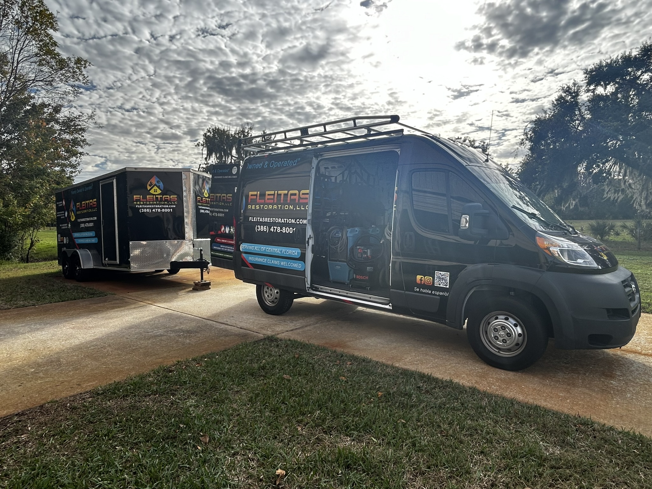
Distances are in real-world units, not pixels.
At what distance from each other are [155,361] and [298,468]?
2.70 m

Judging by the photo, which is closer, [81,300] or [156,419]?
[156,419]

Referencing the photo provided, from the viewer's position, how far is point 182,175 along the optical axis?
930cm

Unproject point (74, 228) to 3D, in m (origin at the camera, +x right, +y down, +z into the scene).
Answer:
(-7.22, -0.47, 11.21)

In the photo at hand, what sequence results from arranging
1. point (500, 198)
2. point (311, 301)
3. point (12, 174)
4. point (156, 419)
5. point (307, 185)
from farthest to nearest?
point (12, 174) → point (311, 301) → point (307, 185) → point (500, 198) → point (156, 419)

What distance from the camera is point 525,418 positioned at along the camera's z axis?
3119 millimetres

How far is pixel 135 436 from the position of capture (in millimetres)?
2861

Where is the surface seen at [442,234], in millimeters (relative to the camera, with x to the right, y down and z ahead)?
(1346, -116, 4523)

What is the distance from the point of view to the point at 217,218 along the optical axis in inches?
395

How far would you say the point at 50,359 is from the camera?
4633 millimetres

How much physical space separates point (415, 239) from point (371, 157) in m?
1.40

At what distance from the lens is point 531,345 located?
402 cm

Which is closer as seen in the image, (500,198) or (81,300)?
(500,198)

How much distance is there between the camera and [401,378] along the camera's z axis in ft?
12.8

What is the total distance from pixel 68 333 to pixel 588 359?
690 centimetres

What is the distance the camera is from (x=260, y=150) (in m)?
6.84

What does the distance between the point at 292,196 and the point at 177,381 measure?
324 cm

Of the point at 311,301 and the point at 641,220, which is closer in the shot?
the point at 311,301

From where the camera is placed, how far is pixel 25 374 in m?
4.17

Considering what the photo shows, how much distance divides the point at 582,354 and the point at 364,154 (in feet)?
12.2

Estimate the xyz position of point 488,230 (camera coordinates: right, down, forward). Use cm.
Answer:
(175, -16, 421)

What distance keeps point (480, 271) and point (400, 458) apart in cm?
228

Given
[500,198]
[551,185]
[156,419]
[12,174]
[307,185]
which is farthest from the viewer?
[551,185]
